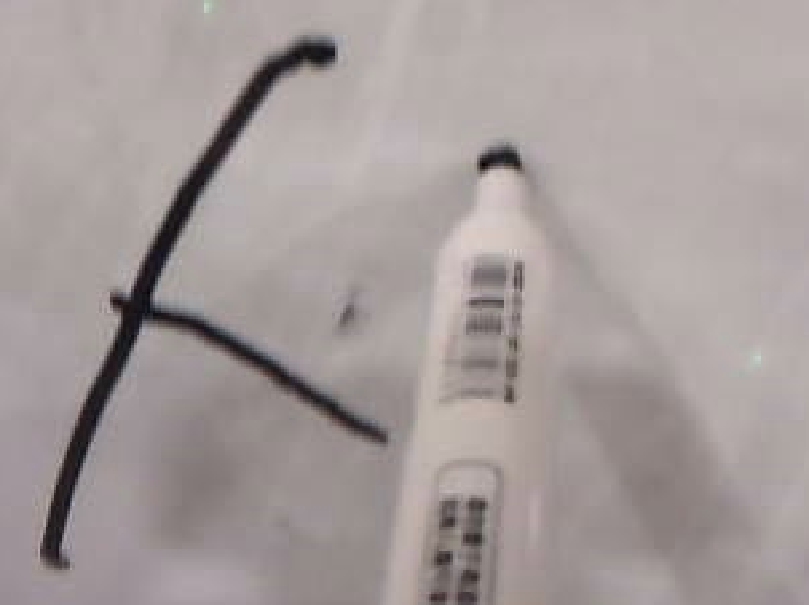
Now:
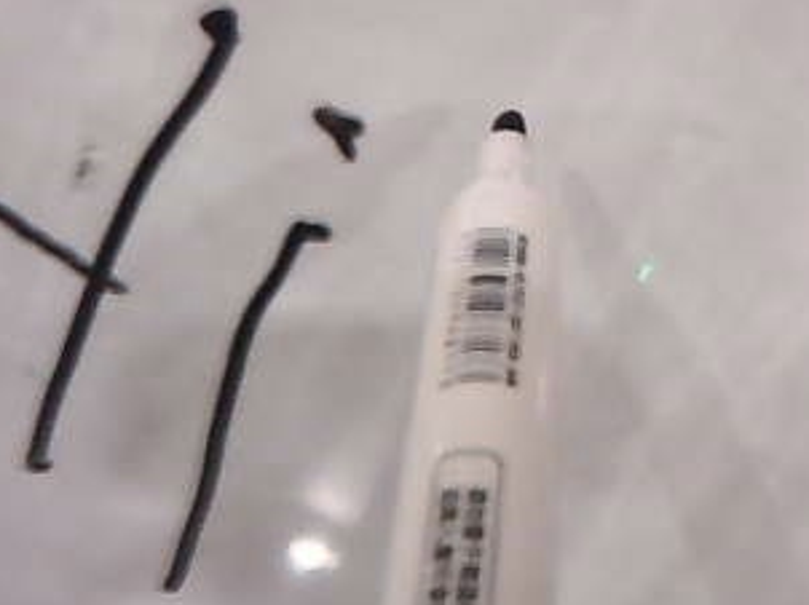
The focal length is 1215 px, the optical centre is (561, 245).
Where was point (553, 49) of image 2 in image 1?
out of view
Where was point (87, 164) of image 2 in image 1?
[353, 310]
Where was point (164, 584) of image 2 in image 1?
out of view
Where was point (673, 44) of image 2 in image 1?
out of view
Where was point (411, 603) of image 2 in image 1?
on the gripper
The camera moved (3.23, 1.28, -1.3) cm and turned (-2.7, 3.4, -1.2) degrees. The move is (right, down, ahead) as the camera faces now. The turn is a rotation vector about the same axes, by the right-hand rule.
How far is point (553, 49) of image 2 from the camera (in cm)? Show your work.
Same point in image 1: out of view, so can't triangulate
Depth by eye: about 17.6 cm
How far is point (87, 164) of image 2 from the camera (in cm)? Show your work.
Same point in image 1: (353, 310)
Lens distortion: small
With the camera's turn undone = (353, 310) rotated by (2.7, -3.4, 1.2) degrees = (278, 248)
Shift in x = 278 - 87 = 191 px
Pixels from centre = 278 - 561 = -283 px
Depth = (focal length * move right - pixels from centre * move ahead) / shift = (1215 * 3.23 - (-283) * (-1.3)) / 191 = (3924.45 - 367.9) / 191 = 3556.55 / 191 = 18.6 cm
